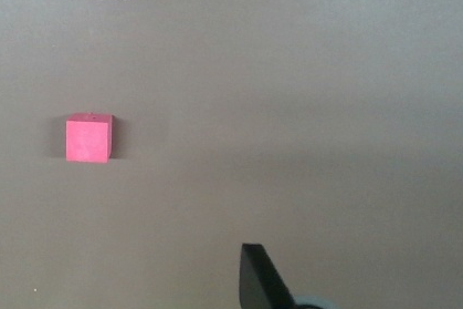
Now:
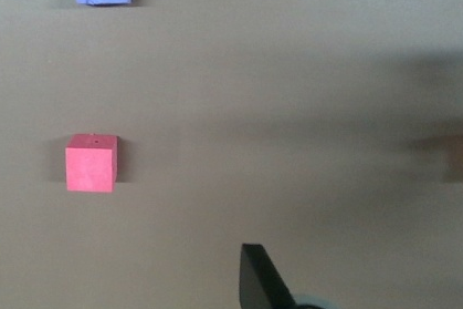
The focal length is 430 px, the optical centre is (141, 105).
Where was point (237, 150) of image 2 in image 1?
[220, 129]
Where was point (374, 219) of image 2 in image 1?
[342, 196]
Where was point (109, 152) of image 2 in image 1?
[106, 125]
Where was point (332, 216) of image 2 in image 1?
[305, 193]
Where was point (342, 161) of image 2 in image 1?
[313, 141]
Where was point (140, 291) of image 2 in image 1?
[130, 264]
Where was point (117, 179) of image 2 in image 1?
[112, 153]
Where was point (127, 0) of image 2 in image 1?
out of view
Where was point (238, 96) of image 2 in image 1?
[221, 81]
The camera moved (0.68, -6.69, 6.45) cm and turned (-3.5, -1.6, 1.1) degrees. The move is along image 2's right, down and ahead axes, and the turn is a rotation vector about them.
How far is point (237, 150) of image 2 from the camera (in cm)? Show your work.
Same point in image 1: (220, 129)
Lens distortion: small
Corrected for the turn = (220, 129) rotated by (3.5, 1.6, -1.1) degrees = (233, 101)
Disparity in y = 101 - 150 = -49 px
Pixels from centre = 101 - 105 = -4 px
Depth = (focal length * move down - pixels from centre * move ahead) / disparity = (430 * (-6.69) - (-4) * 6.45) / (-49) = (-2876.7 - (-25.8)) / (-49) = -2850.9 / (-49) = 58.2 cm
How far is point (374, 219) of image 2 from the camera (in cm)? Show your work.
Same point in image 1: (342, 196)
Lens distortion: small
Corrected for the turn = (342, 196) rotated by (3.5, 1.6, -1.1) degrees = (356, 166)
Disparity in y = 166 - 219 = -53 px
Pixels from centre = 166 - 105 = 61 px
Depth = (focal length * move down - pixels from centre * move ahead) / disparity = (430 * (-6.69) - 61 * 6.45) / (-53) = (-2876.7 - 393.45) / (-53) = -3270.15 / (-53) = 61.7 cm
